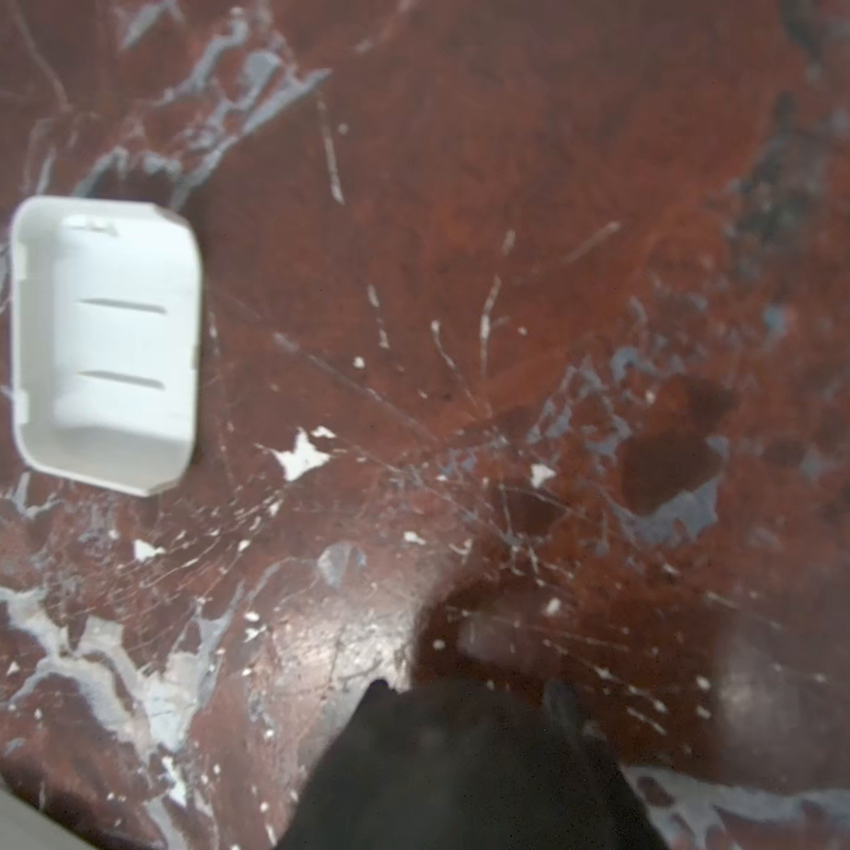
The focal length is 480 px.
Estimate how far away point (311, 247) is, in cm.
9.9
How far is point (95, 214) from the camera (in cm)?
9.6
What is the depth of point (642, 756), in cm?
9.3
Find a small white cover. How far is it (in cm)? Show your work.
Location: (108, 343)
Edges: (10, 343), (199, 349)
Size in the image = √((199 − 10)² + (349 − 343)²) = 189 px
Physical size ≈ 4.1 cm
Distance from the camera = focal length × physical size ÷ size in the image = 480 × 4.1 ÷ 189 = 10.4 cm
